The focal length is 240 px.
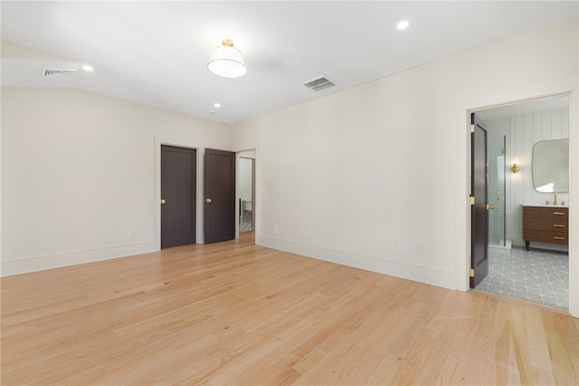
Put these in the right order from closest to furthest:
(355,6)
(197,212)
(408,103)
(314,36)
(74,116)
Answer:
(355,6) < (314,36) < (408,103) < (74,116) < (197,212)

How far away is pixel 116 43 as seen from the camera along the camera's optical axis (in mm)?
2777

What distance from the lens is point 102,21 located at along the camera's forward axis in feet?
7.93

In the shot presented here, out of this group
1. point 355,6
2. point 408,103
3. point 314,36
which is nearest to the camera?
point 355,6

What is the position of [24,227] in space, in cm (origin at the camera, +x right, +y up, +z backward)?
(-388, -51, -358)

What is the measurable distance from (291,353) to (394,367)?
0.71 metres

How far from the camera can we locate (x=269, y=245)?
5.27 meters

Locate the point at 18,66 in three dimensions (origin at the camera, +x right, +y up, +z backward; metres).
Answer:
(-3.30, 1.54, -2.98)

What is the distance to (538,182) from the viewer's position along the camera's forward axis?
4.97m

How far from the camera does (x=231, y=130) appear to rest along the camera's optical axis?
20.3ft

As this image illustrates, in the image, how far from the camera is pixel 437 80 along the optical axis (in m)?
3.08

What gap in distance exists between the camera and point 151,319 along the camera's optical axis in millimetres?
2271

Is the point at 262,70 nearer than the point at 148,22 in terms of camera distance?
No

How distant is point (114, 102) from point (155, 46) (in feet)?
7.49

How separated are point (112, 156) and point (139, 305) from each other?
3079mm

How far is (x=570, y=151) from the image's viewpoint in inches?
91.1

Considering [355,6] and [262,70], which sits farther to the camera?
[262,70]

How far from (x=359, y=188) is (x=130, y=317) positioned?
325 centimetres

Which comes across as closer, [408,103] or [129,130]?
[408,103]

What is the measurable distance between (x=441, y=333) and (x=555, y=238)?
4.38 metres

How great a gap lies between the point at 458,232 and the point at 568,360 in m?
1.39

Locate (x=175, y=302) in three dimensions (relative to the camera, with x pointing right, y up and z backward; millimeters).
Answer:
(-1217, -1169, -2619)

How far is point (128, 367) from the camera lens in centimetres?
165
